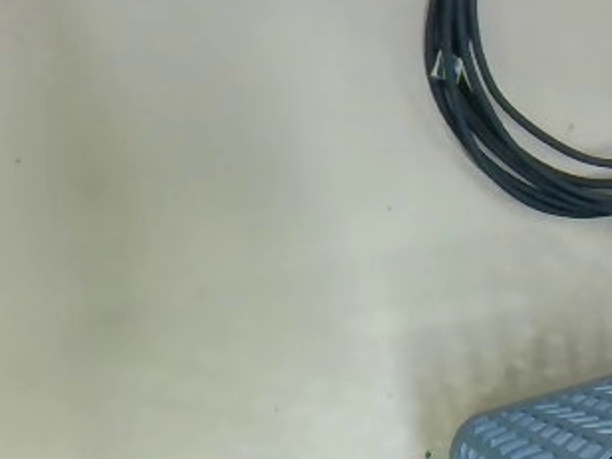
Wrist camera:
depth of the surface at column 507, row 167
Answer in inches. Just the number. 12.5
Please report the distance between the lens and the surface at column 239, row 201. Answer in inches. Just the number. 12.1
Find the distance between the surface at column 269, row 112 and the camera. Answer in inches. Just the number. 12.2
